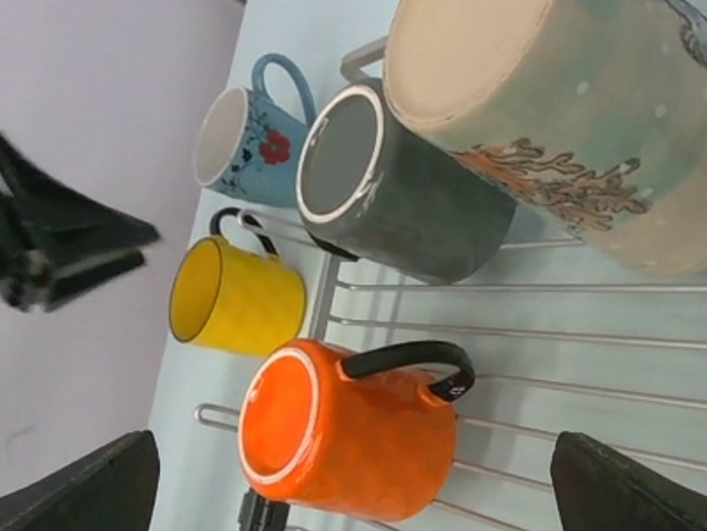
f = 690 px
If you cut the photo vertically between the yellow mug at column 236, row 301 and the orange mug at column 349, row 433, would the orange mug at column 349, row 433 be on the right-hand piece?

Yes

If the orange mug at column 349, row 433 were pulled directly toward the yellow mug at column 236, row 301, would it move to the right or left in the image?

Left

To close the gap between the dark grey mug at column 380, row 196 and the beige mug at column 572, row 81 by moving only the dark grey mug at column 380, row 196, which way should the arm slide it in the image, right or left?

Right

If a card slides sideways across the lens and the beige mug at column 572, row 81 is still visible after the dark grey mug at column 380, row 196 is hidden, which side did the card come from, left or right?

Left

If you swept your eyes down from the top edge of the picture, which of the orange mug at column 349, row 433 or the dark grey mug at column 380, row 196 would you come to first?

The dark grey mug

